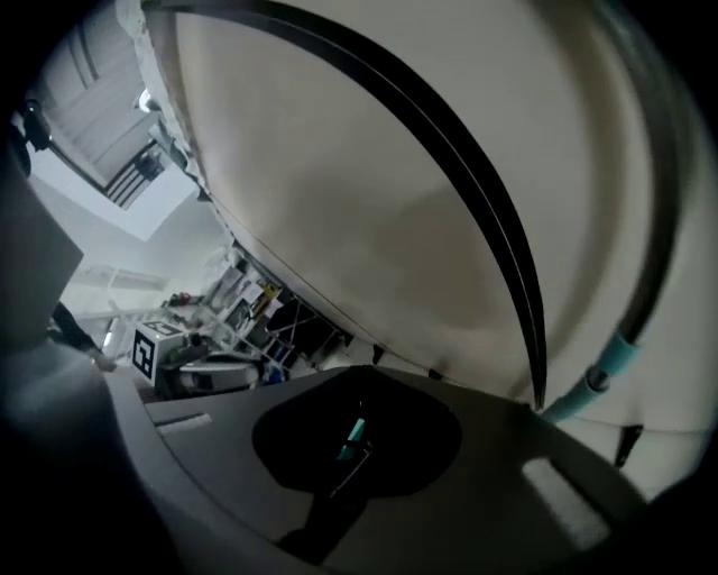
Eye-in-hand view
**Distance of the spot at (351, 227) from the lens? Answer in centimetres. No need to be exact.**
25

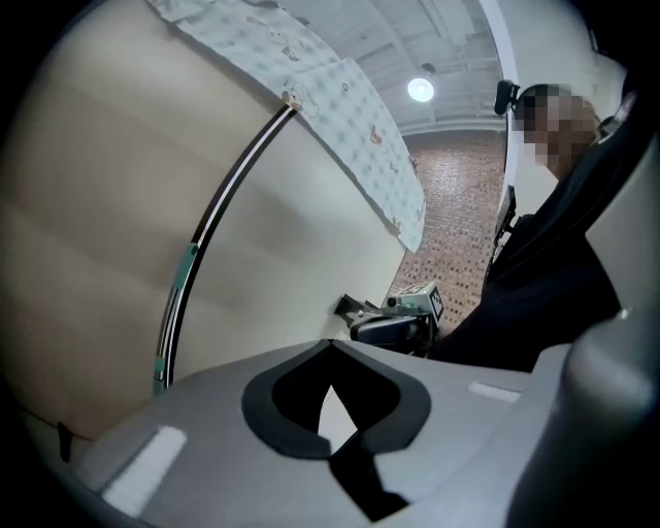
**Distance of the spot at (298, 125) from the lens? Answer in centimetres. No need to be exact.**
32

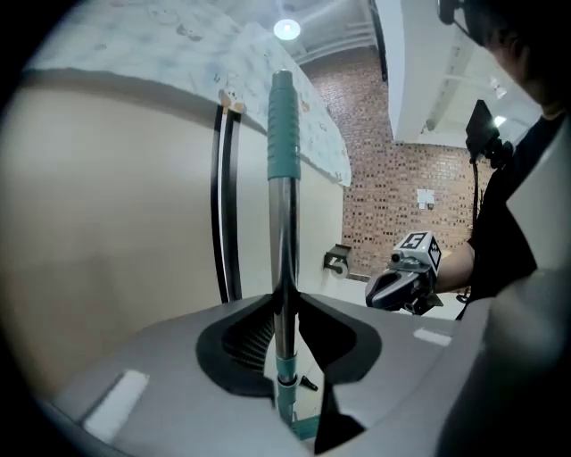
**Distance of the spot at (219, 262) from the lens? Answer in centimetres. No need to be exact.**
22

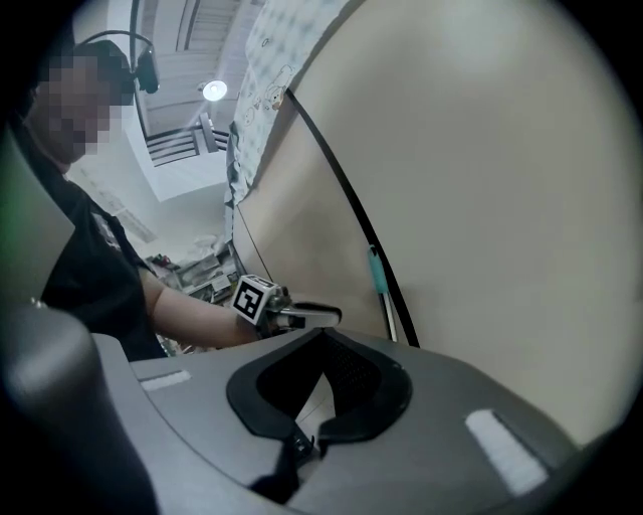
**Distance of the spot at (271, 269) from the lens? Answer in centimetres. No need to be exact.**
91

